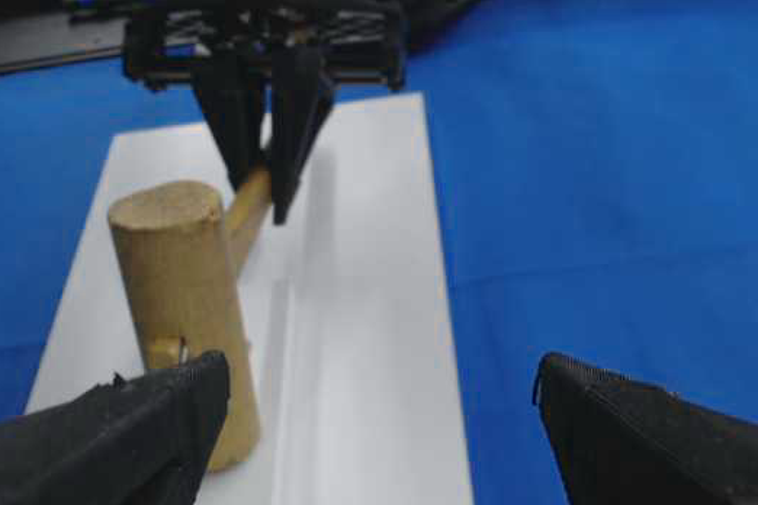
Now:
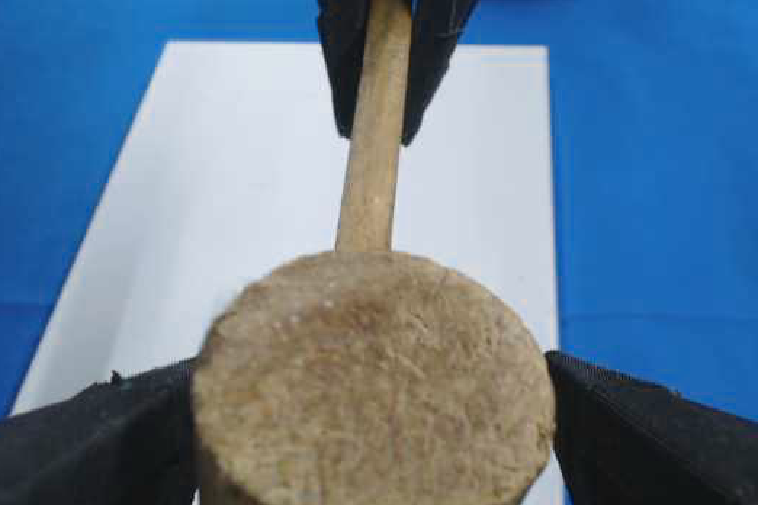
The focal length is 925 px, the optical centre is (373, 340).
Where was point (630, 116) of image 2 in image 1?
[494, 132]
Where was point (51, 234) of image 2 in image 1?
[37, 291]
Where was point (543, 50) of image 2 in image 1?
[420, 95]
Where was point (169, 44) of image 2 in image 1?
[117, 136]
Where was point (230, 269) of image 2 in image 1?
hidden
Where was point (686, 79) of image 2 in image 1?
[536, 98]
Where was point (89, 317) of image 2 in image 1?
[76, 344]
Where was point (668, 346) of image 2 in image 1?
[536, 291]
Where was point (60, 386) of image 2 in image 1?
[59, 397]
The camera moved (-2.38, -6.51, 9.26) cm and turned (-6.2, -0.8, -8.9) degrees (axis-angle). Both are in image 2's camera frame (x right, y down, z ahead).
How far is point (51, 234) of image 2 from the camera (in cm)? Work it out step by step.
Same point in image 1: (37, 291)
Lens distortion: small
Without the rotation = (37, 291) rotated by (6.2, 0.8, 8.9) degrees = (66, 139)
Disparity in y = 139 − 234 = -95 px
Pixels from centre = 139 − 340 = -201 px
Depth = (focal length × move down − pixels from centre × move ahead) ÷ disparity = (925 × (-6.51) − (-201) × 9.26) ÷ (-95) = (-6021.75 − (-1861.26)) ÷ (-95) = -4160.49 ÷ (-95) = 43.8 cm
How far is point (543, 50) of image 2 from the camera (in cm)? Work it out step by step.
Same point in image 1: (420, 95)
Lens distortion: small
Without the rotation = (420, 95) rotated by (6.2, 0.8, 8.9) degrees = (481, -4)
Disparity in x = 481 − 543 = -62 px
Pixels from centre = 481 − 373 = 108 px
Depth = (focal length × move right − pixels from centre × move ahead) ÷ disparity = (925 × (-2.38) − 108 × 9.26) ÷ (-62) = (-2201.5 − 1000.08) ÷ (-62) = -3201.58 ÷ (-62) = 51.6 cm
